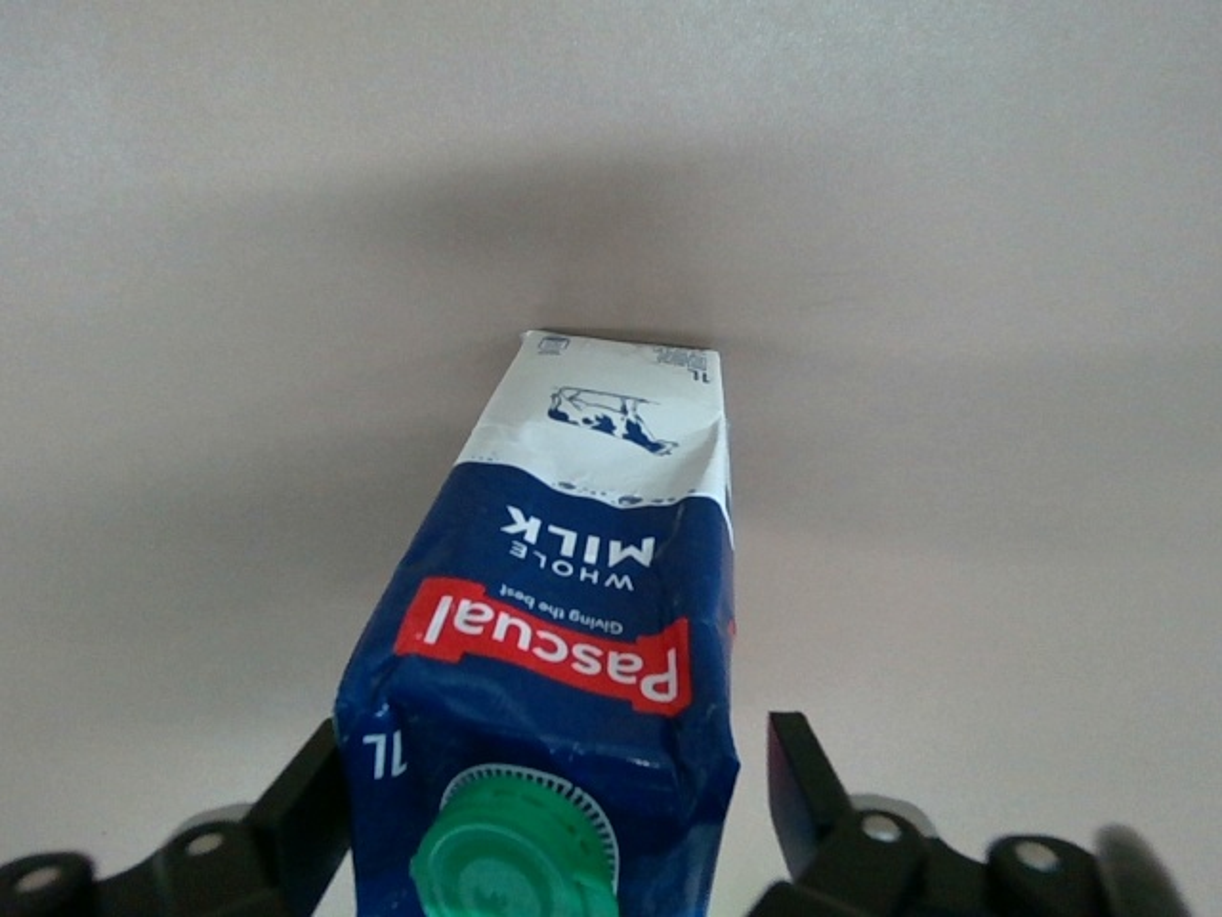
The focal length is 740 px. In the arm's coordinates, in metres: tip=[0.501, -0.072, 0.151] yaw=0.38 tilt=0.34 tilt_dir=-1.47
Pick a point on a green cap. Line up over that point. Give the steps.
Green cap: pixel (514, 858)
Where the gripper would land: (620, 450)
Error right in the picture ≈ -0.003 m
Error up in the picture ≈ 0.014 m (measured parallel to the ground, though from here the point appears below the landing spot)
Picture right, in the arm's axes = (cos(yaw), sin(yaw)) = (cos(0.38), sin(0.38)) = (0.929, 0.371)
Picture up, in the arm's axes = (-sin(yaw), cos(yaw)) = (-0.371, 0.929)
Move = error right · picture right + error up · picture up = -0.003 · (0.929, 0.371) + 0.014 · (-0.371, 0.929) = (-0.008, 0.012) m
Target = tip + move = (0.501, -0.072) + (-0.008, 0.012) = (0.493, -0.060) m
Distance to move = √((-0.008)² + 0.012²) = 0.014 m
Lined up before the move (within 0.02 m)? 0.014 < 0.02, so yes
